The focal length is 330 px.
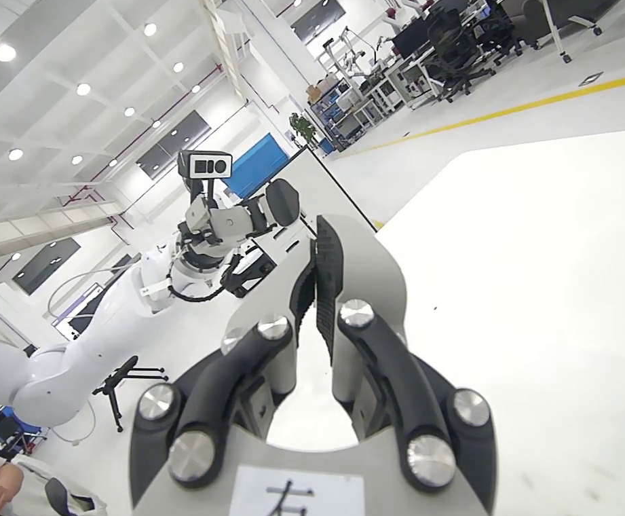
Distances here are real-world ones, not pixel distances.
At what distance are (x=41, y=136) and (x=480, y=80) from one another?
6.182 metres

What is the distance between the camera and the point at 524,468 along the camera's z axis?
195 mm

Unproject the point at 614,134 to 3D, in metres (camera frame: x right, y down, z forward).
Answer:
(0.339, -0.138, 0.346)

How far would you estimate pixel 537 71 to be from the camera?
2950 mm

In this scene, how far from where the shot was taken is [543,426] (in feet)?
0.673

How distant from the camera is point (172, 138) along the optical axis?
19.664 feet

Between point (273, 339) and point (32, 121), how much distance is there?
220.90 inches

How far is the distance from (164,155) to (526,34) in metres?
5.824

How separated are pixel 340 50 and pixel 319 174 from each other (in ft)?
16.977

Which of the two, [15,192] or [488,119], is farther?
[15,192]

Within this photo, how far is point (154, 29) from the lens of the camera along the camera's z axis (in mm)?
4313

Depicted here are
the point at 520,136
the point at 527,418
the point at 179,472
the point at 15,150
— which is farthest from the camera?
the point at 15,150

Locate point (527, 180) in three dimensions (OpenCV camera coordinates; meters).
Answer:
(0.273, -0.098, 0.405)

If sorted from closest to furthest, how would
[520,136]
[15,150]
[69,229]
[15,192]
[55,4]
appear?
[520,136] < [55,4] < [15,150] < [15,192] < [69,229]

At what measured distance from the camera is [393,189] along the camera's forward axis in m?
3.316

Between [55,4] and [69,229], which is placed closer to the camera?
[55,4]

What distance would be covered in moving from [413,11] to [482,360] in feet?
24.711

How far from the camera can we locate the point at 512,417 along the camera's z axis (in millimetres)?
223

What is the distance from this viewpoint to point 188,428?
2.61 inches

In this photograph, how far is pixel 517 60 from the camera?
368.2 cm

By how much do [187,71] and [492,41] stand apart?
5094 millimetres

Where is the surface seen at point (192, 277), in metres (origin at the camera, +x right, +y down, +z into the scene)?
(-0.158, 0.026, 0.432)
